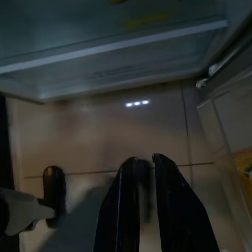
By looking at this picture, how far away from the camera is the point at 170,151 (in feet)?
2.04

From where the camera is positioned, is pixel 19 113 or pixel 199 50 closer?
pixel 199 50

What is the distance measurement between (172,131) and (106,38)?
0.35 meters

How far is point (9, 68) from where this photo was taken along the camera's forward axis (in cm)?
38.2

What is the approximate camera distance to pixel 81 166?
66.3cm

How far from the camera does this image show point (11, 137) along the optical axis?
0.69 m

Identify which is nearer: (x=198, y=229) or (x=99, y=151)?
(x=198, y=229)

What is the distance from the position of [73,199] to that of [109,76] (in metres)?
0.38

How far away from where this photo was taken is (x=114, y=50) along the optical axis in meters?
0.36

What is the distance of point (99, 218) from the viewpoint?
0.238 feet

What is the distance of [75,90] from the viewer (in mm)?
588

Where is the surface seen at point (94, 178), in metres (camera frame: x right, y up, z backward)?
(-0.094, -0.157, -0.656)

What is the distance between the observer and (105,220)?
0.231ft

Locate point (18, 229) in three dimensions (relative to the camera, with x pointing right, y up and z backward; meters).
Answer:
(-0.214, -0.207, -0.440)

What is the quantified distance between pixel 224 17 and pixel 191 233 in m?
0.34

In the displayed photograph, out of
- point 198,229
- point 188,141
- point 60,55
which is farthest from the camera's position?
point 188,141

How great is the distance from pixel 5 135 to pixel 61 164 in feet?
0.68

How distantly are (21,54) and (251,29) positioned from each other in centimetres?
36.7

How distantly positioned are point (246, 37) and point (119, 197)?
31.0 centimetres

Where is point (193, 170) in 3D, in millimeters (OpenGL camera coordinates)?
(187, -124, -611)

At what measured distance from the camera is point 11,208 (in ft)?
1.40

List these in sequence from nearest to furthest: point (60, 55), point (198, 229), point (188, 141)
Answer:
point (198, 229), point (60, 55), point (188, 141)

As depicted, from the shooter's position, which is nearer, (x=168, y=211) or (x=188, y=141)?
(x=168, y=211)
